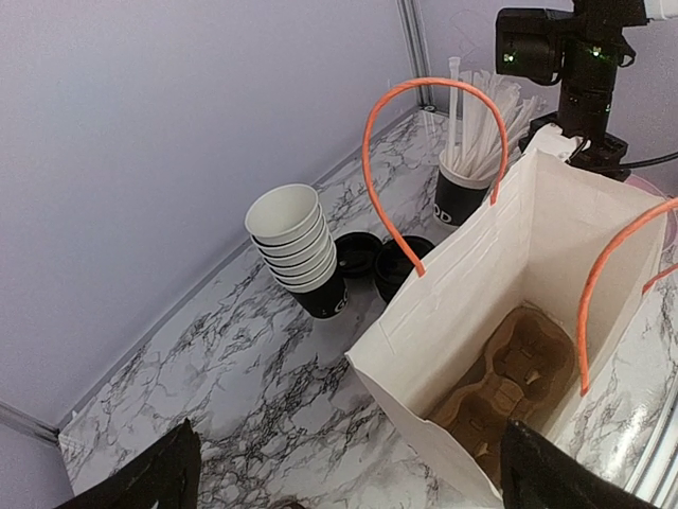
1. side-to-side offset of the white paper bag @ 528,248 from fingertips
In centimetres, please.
17.3 centimetres right.
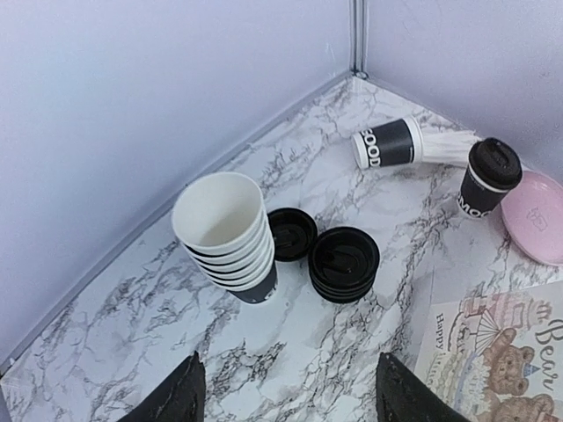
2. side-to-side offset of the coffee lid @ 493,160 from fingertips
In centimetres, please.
28.7 centimetres right.
